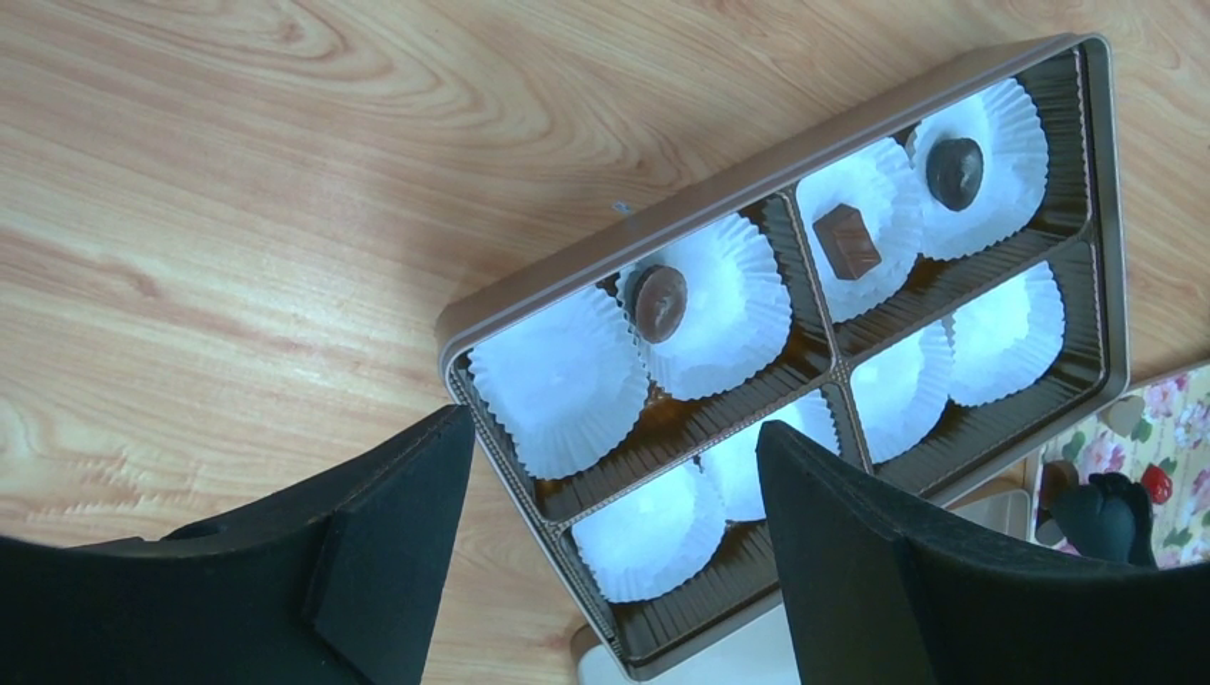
Prompt: Is the breadth of the chocolate at pixel [842, 231] smaller than 4.7 centimeters?
1. Yes
2. No
Response: 1

Prompt: Determine the length of the chocolate at pixel [842, 231].
1. 3.6 centimeters
2. 2.1 centimeters
Response: 1

